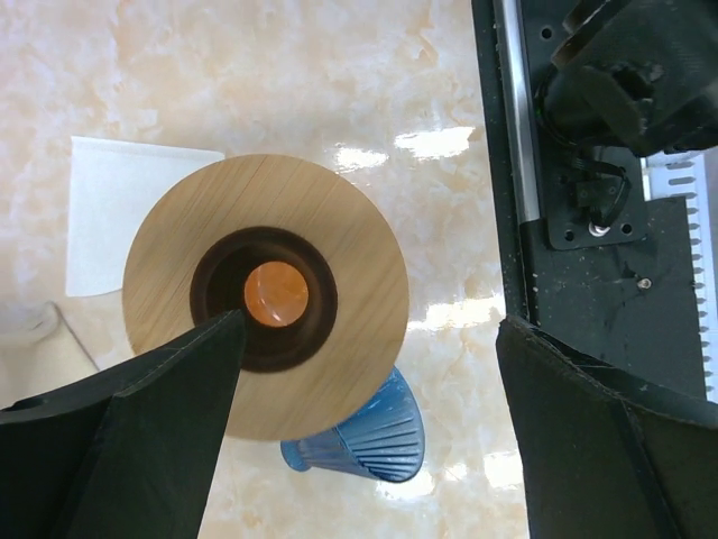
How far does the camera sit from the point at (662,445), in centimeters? 6.4 centimeters, roughly.
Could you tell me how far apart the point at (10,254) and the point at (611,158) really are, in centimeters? Close to 44.2 centimeters.
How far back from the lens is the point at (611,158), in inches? 11.9 inches from the camera.
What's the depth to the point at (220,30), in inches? Close to 12.4 inches.
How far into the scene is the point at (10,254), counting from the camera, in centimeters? Its depth is about 32.4 centimeters.
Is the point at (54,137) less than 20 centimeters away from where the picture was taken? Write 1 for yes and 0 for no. 0
